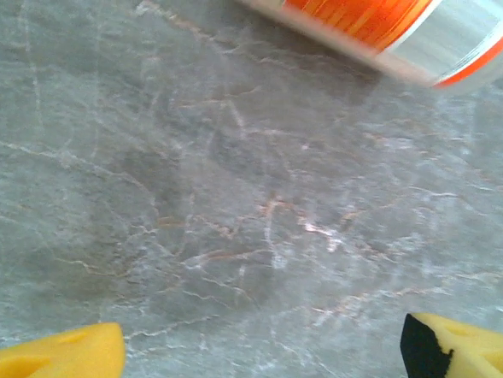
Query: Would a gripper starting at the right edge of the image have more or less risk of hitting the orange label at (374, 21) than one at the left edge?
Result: More
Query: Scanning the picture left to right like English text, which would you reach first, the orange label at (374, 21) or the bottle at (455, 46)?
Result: The orange label
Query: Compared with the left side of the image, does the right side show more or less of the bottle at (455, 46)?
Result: More
